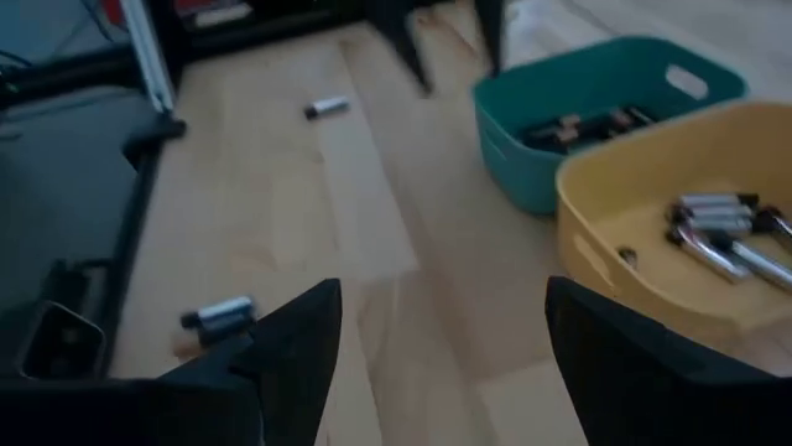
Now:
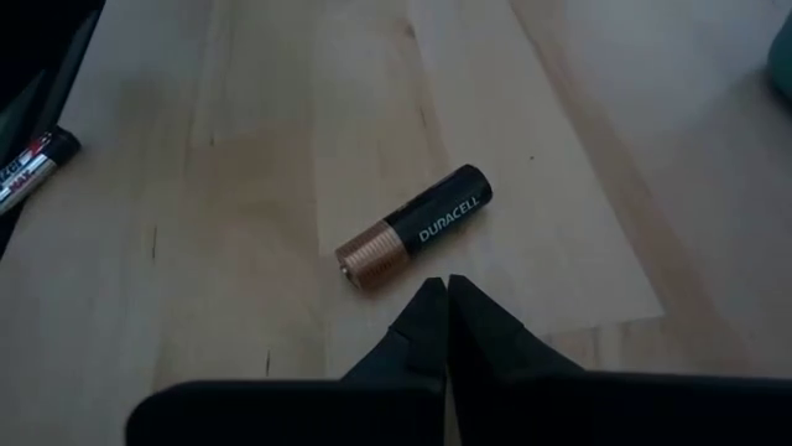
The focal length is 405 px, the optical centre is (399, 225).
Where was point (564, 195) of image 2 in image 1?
[386, 227]
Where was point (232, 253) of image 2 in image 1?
[236, 271]
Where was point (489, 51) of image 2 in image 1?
[361, 165]
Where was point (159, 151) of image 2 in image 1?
[198, 232]
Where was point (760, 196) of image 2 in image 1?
[471, 217]
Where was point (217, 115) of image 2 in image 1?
[226, 212]
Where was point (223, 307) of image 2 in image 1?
[233, 293]
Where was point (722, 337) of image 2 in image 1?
[441, 274]
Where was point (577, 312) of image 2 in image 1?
[384, 273]
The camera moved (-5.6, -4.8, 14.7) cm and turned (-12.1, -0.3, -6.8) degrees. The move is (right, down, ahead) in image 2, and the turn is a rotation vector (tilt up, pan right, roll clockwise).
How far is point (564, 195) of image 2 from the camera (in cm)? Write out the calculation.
In image 1: (386, 227)
Lens distortion: small
Without the rotation = (386, 227) rotated by (12.1, 0.3, 6.8) degrees = (393, 139)
Disparity in x = 393 - 564 = -171 px
Pixels from centre = 393 - 399 = -6 px
Depth = (focal length * move right - pixels from centre * move ahead) / disparity = (405 * (-5.6) - (-6) * 14.7) / (-171) = (-2268 - (-88.2)) / (-171) = -2179.8 / (-171) = 12.7 cm
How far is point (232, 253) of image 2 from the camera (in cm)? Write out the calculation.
In image 1: (236, 271)
Lens distortion: small
Without the rotation = (236, 271) rotated by (12.1, 0.3, 6.8) degrees = (239, 166)
Disparity in y = 166 - 253 = -87 px
Pixels from centre = 166 - 225 = -59 px
Depth = (focal length * move down - pixels from centre * move ahead) / disparity = (405 * (-4.8) - (-59) * 14.7) / (-87) = (-1944 - (-867.3)) / (-87) = -1076.7 / (-87) = 12.4 cm
